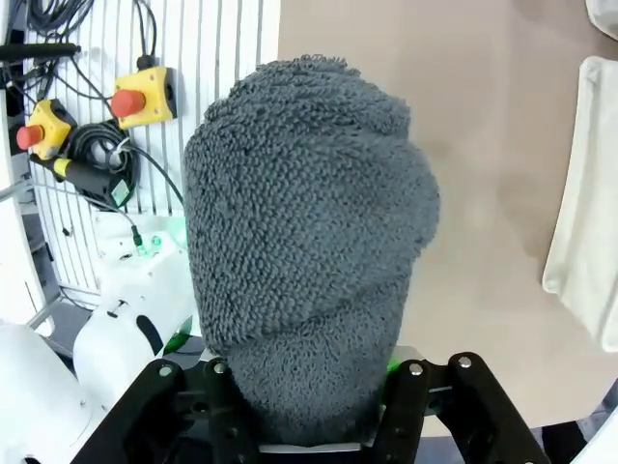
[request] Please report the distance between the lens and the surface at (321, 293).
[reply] 8.4 centimeters.
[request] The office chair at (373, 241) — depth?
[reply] I'd need a view that shows the office chair, and this one doesn't.
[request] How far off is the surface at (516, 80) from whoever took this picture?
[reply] 27.4 centimeters.
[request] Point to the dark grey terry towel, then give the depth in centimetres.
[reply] (309, 271), 8.3 centimeters
